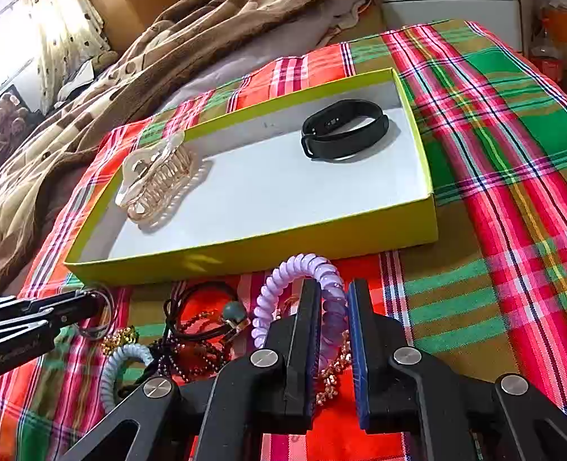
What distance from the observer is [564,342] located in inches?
4.12

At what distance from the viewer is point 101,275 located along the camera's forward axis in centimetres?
23.5

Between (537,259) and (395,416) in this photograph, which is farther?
(537,259)

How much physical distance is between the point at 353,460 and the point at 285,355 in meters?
0.07

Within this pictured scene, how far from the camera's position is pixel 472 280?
0.14 metres

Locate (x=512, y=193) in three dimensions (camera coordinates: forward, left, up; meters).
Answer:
(0.162, -0.127, 0.019)

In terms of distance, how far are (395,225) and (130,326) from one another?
0.19m

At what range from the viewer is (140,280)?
231 mm

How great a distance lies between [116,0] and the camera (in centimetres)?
161.6

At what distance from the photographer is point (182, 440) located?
6.7 centimetres

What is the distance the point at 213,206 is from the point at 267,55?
52.4 centimetres

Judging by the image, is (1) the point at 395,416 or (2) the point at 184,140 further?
(2) the point at 184,140

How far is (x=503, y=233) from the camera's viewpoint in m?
0.15

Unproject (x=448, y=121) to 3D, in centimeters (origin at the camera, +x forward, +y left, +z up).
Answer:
(21.7, -11.6, 7.7)

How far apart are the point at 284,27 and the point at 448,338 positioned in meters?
0.72

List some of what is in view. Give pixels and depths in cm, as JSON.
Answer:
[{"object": "yellow-green box", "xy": [277, 242], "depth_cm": 17.5}]

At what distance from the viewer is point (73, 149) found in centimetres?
66.8

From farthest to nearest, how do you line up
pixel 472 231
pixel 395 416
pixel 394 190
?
pixel 394 190 > pixel 472 231 > pixel 395 416
